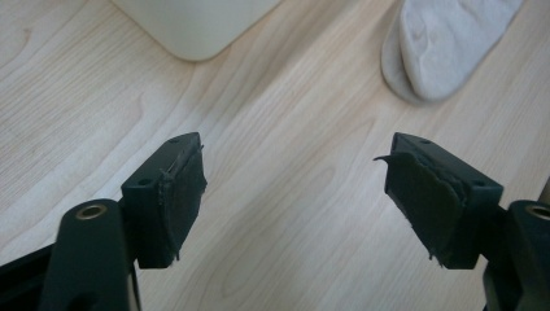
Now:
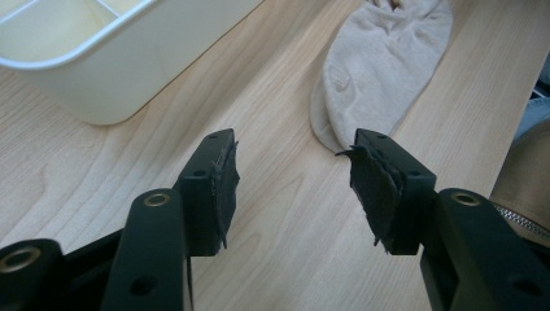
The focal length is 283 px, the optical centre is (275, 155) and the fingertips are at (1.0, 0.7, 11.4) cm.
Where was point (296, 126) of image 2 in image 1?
[367, 73]
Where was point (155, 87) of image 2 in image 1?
[239, 28]
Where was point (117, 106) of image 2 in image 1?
[204, 46]
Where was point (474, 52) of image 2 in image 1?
[547, 13]
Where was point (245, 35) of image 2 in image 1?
out of view
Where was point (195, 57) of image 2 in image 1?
[274, 5]
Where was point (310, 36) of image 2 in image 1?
out of view
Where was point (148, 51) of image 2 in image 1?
out of view
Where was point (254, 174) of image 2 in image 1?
[329, 114]
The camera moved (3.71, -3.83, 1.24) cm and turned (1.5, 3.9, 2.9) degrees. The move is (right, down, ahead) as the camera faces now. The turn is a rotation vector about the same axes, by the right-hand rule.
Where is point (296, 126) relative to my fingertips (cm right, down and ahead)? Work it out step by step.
Same point in image 1: (367, 73)
Lens distortion: small
Without the rotation = (367, 73) rotated by (-1.5, -3.9, -2.9) degrees = (342, 78)
Parallax in y = 78 − 126 = -48 px
Pixels from centre = 78 − 155 = -77 px
Depth = (focal length × move down − pixels from centre × move ahead) / parallax = (283 × (-3.83) − (-77) × 1.24) / (-48) = (-1083.89 − (-95.48)) / (-48) = -988.41 / (-48) = 20.6 cm
Right of the camera = (x − centre x) × depth / focal length = (296 − 275) × 20.6 / 283 = 1.5 cm
Down from the camera = (y − centre y) × depth / focal length = (126 − 155) × 20.6 / 283 = -2.1 cm
Offset = (right, down, depth) − fingertips = (1.5, -2.1, 20.6) − (1.0, 0.7, 11.4) = (0.5, -2.8, 9.2) cm
Would the fingertips close on that exact spot? no
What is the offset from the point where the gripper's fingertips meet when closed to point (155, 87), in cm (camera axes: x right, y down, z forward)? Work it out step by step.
Same point in image 1: (239, 28)
Lens distortion: small
Without the rotation = (239, 28) rotated by (-1.5, -3.9, -2.9) degrees = (214, 38)
Parallax in x = 214 − 155 = 59 px
Pixels from centre = 214 − 275 = -61 px
Depth = (focal length × move right − pixels from centre × move ahead) / parallax = (283 × 3.71 − (-61) × 1.24) / 59 = (1049.93 − (-75.64)) / 59 = 1125.57 / 59 = 19.1 cm
Right of the camera = (x − centre x) × depth / focal length = (155 − 275) × 19.1 / 283 = -8.1 cm
Down from the camera = (y − centre y) × depth / focal length = (87 − 155) × 19.1 / 283 = -4.6 cm
Offset = (right, down, depth) − fingertips = (-8.1, -4.6, 19.1) − (1.0, 0.7, 11.4) = (-9.1, -5.3, 7.7) cm
Would the fingertips close on that exact spot? no
